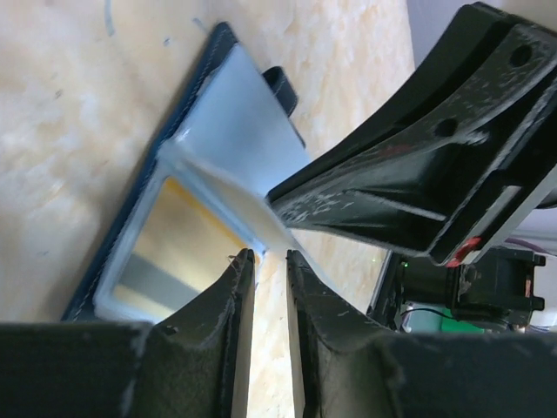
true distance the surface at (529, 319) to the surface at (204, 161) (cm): 38.1
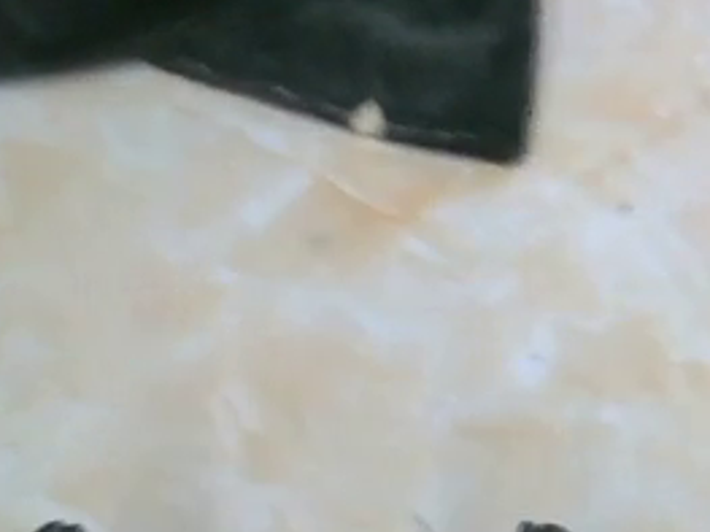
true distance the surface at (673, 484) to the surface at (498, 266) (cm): 7.5
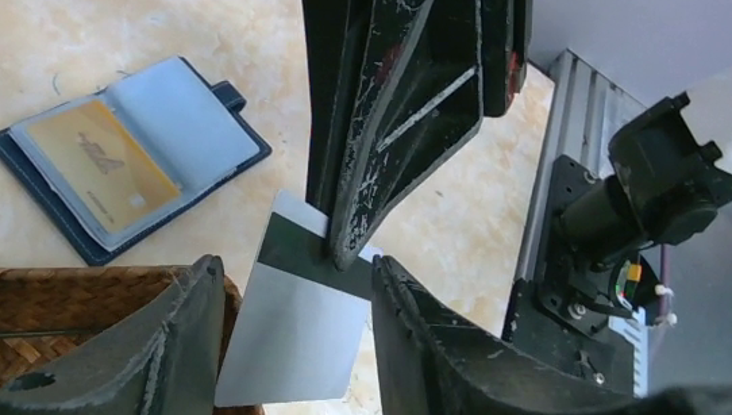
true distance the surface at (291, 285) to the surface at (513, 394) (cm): 9.9
